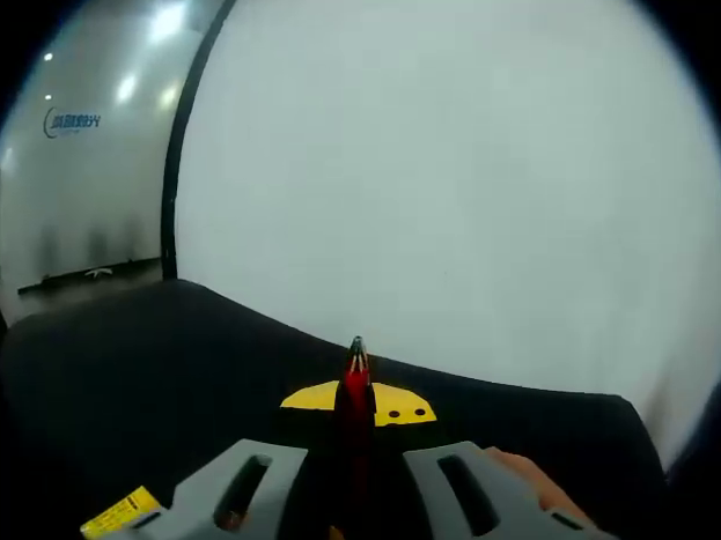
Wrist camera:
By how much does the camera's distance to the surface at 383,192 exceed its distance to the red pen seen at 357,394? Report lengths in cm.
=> 24.0
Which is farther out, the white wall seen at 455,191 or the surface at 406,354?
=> surface at 406,354
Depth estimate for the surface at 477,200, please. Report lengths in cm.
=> 29.1
